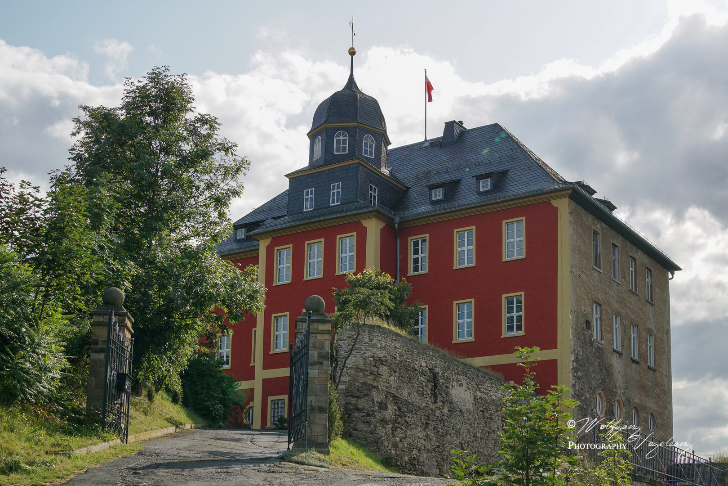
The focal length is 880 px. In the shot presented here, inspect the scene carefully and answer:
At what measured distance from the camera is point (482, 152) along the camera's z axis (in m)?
37.0

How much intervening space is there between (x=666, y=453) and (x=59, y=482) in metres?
25.4

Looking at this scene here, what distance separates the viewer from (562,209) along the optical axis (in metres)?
31.5

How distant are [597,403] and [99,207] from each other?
19.8 m

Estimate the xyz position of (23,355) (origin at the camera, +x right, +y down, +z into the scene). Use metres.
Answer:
(-5.64, 1.86, 14.52)

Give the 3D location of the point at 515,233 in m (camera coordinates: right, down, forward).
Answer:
(5.60, -0.34, 32.41)

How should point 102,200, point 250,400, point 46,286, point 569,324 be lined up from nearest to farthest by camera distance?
point 46,286 < point 102,200 < point 569,324 < point 250,400

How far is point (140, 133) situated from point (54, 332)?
10.3 m

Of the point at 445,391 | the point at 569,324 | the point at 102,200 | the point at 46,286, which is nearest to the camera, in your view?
the point at 46,286

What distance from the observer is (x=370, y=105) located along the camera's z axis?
126 ft

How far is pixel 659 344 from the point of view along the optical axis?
3834 centimetres

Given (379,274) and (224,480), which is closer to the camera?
(224,480)

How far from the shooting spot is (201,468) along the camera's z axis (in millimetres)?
13984

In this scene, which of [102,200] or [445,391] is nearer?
[102,200]

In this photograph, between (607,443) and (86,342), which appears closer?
(607,443)

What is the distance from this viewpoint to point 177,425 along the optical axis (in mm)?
22312

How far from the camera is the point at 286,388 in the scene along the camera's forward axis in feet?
114

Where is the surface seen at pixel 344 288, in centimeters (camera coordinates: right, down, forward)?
(-77, 176, 3394)

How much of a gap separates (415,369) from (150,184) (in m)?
8.71

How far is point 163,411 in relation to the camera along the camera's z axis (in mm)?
22969

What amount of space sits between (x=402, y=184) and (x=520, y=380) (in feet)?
36.2

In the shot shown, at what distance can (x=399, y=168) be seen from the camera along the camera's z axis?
39.8m

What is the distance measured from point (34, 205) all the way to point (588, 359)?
20.6 meters
